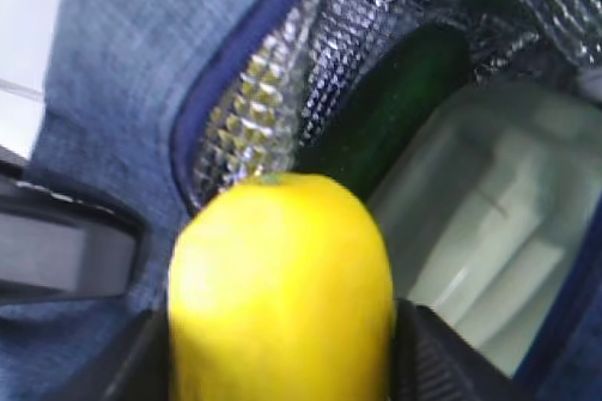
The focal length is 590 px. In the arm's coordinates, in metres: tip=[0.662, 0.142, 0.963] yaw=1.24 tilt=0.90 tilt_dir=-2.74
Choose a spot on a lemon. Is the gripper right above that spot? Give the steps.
Lemon: pixel (280, 344)
Going straight down, the gripper lands at: (279, 344)
Error right in the image ~ 0.014 m
Error up in the image ~ 0.000 m
Image right, in the arm's axes = (cos(yaw), sin(yaw)) = (cos(1.24), sin(1.24)) = (0.325, 0.946)
Image up, in the arm's axes = (-sin(yaw), cos(yaw)) = (-0.946, 0.325)
Move = error right * image right + error up * image up = 0.014 * (0.325, 0.946) + 0.000 * (-0.946, 0.325) = (0.005, 0.013) m
New position = tip + move = (0.662, 0.142) + (0.005, 0.013) = (0.667, 0.155) m
Length of the move = sqrt(0.005**2 + 0.013**2) = 0.014 m
Lined up (within 0.02 m)? 0.014 < 0.02, so yes
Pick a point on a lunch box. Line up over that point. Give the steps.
Lunch box: pixel (486, 244)
Going straight down, the gripper lands at: (279, 344)
Error right in the image ~ 0.020 m
Error up in the image ~ 0.027 m
Image right, in the arm's axes = (cos(yaw), sin(yaw)) = (cos(1.24), sin(1.24)) = (0.325, 0.946)
Image up, in the arm's axes = (-sin(yaw), cos(yaw)) = (-0.946, 0.325)
Move = error right * image right + error up * image up = 0.020 * (0.325, 0.946) + 0.027 * (-0.946, 0.325) = (-0.019, 0.028) m
New position = tip + move = (0.662, 0.142) + (-0.019, 0.028) = (0.643, 0.170) m
Length of the move = sqrt((-0.019)**2 + 0.028**2) = 0.034 m
Lined up before the move (within 0.02 m)? 0.034 >= 0.02, so no
